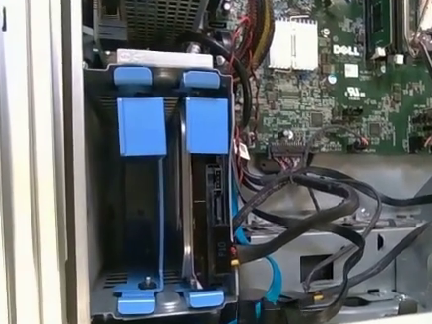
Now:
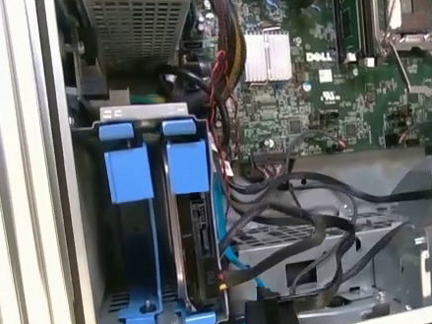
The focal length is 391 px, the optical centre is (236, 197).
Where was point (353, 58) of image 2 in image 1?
[382, 53]
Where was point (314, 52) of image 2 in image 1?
[341, 45]
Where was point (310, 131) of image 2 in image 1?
[332, 126]
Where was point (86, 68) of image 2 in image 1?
[106, 15]
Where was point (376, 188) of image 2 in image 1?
[397, 193]
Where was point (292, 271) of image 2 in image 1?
[307, 264]
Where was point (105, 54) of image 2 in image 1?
[127, 13]
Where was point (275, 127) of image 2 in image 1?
[295, 118]
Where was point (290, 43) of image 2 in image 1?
[318, 34]
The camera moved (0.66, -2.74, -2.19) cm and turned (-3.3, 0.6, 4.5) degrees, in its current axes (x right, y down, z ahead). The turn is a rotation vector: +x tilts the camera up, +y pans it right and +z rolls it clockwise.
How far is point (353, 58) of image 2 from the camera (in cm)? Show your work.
Same point in image 1: (382, 53)
Lens distortion: small
With the camera's turn undone = (382, 53) rotated by (3.3, -0.6, -4.5) degrees = (368, 16)
Shift in y = 16 − 58 = -42 px
Pixels from centre = 16 − 197 = -181 px
Depth = (focal length × move down − pixels from centre × move ahead) / shift = (391 × (-2.74) − (-181) × (-2.19)) / (-42) = (-1071.34 − 396.39) / (-42) = -1467.73 / (-42) = 34.9 cm
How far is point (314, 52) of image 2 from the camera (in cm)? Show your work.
Same point in image 1: (341, 45)
Lens distortion: small
With the camera's turn undone = (341, 45) rotated by (3.3, -0.6, -4.5) degrees = (326, 11)
Shift in y = 11 − 52 = -41 px
Pixels from centre = 11 − 197 = -186 px
Depth = (focal length × move down − pixels from centre × move ahead) / shift = (391 × (-2.74) − (-186) × (-2.19)) / (-41) = (-1071.34 − 407.34) / (-41) = -1478.68 / (-41) = 36.1 cm
